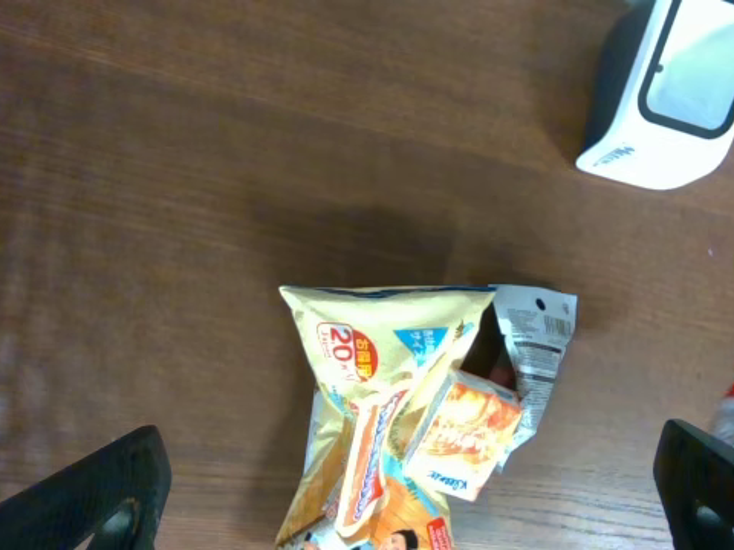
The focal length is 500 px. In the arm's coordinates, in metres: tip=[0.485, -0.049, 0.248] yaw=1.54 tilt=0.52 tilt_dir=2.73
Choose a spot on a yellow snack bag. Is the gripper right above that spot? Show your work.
Yellow snack bag: at (386, 336)
Going straight down, the gripper lands at: (343, 344)
Gap right in the picture: about 0.025 m
Gap up in the picture: about 0.004 m
Picture right, in the arm's axes = (cos(yaw), sin(yaw)) = (cos(1.54), sin(1.54)) = (0.031, 1.000)
Picture up, in the arm's axes = (-sin(yaw), cos(yaw)) = (-1.000, 0.031)
Move = gap right * picture right + gap up * picture up = 0.025 * (0.031, 1.000) + 0.004 * (-1.000, 0.031) = (-0.003, 0.025) m
Goal = tip + move = (0.485, -0.049) + (-0.003, 0.025) = (0.482, -0.024) m
Length of the move = sqrt((-0.003)^2 + 0.025^2) = 0.025 m
Lined up (within 0.02 m)? 0.025 >= 0.02, so no
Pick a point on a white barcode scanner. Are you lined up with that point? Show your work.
White barcode scanner: at (687, 46)
Going straight down, the gripper lands at: (343, 344)
Gap right in the picture: about 0.214 m
Gap up in the picture: about 0.187 m
Picture right, in the arm's axes = (cos(yaw), sin(yaw)) = (cos(1.54), sin(1.54)) = (0.031, 1.000)
Picture up, in the arm's axes = (-sin(yaw), cos(yaw)) = (-1.000, 0.031)
Move = gap right * picture right + gap up * picture up = 0.214 * (0.031, 1.000) + 0.187 * (-1.000, 0.031) = (-0.180, 0.220) m
Goal = tip + move = (0.485, -0.049) + (-0.180, 0.220) = (0.305, 0.171) m
Length of the move = sqrt((-0.180)^2 + 0.220^2) = 0.284 m
Lined up (within 0.02 m)? 0.284 >= 0.02, so no
